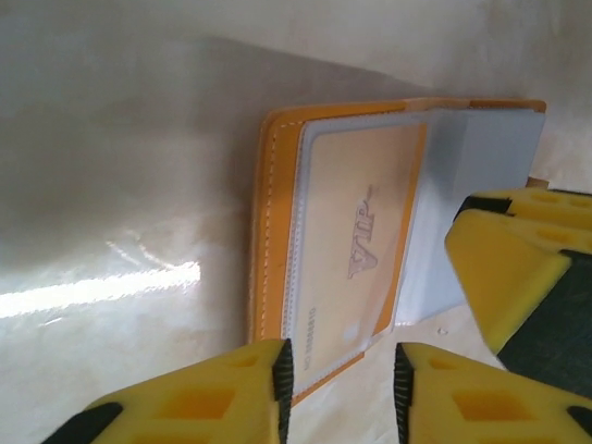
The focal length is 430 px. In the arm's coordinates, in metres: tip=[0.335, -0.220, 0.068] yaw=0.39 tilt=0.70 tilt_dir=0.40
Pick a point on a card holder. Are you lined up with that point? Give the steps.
Card holder: pixel (364, 184)
Where the gripper would land, going straight down: (232, 259)
Error right in the image: about 0.044 m
Error up in the image: about 0.018 m
Image right, in the arm's axes = (cos(yaw), sin(yaw)) = (cos(0.39), sin(0.39)) = (0.925, 0.380)
Image up, in the arm's axes = (-sin(yaw), cos(yaw)) = (-0.380, 0.925)
Move = error right * image right + error up * image up = 0.044 * (0.925, 0.380) + 0.018 * (-0.380, 0.925) = (0.034, 0.033) m
Goal = tip + move = (0.335, -0.220) + (0.034, 0.033) = (0.369, -0.187) m
Length of the move = sqrt(0.034^2 + 0.033^2) = 0.047 m
Lined up (within 0.02 m)? 0.047 >= 0.02, so no
